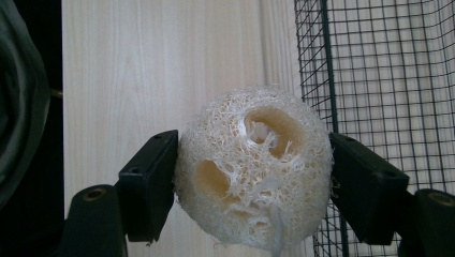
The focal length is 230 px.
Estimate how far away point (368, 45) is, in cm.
23.6
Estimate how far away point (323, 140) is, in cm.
8.4
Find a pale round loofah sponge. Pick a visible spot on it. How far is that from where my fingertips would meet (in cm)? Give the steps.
Where the fingertips would meet: at (245, 141), depth ≈ 11.2 cm
Pale round loofah sponge: at (253, 169), depth ≈ 7.8 cm
Forward = object depth - fingertip depth = 7.8 - 11.2 = -3.4 cm
Right of the fingertips ≈ 0.0 cm
Down from the fingertips ≈ 0.7 cm
Total distance = √(forward² + right² + down²) = √((-3.4)² + 0.0² + 0.7²) = 3.5 cm
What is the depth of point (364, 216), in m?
0.07
